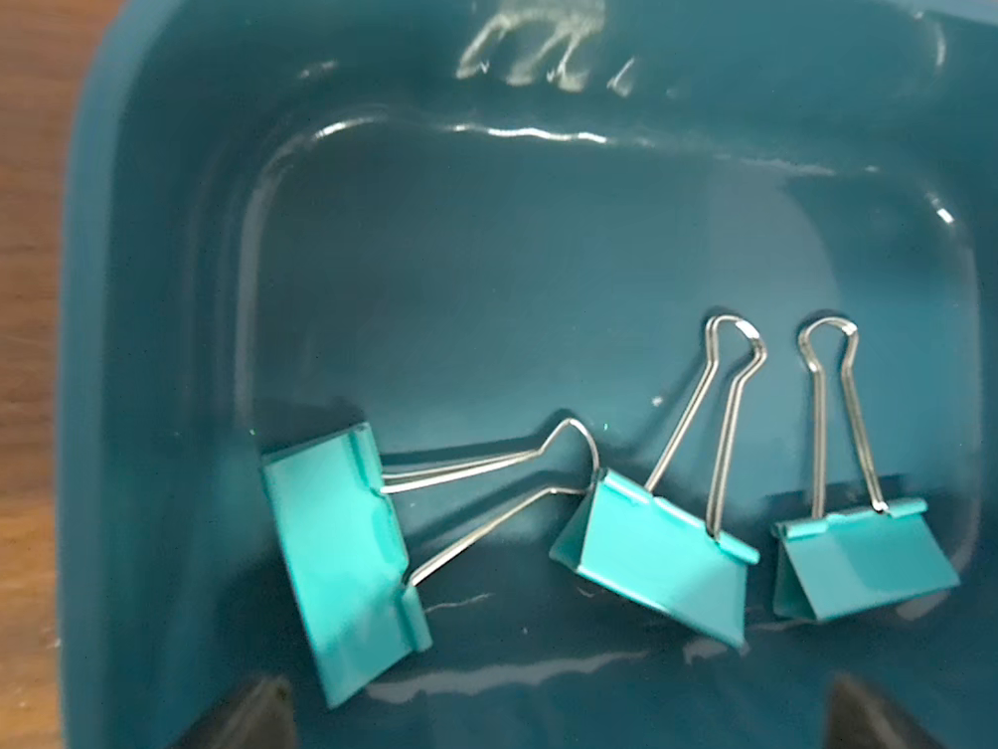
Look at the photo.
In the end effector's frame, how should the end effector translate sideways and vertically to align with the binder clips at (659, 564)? Aligning the claw with the binder clips at (659, 564) in the end effector's frame takes 1.1 inches right and 1.9 inches down.
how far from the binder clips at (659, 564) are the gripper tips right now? The binder clips at (659, 564) lie roughly 3.4 inches from the fingertips.
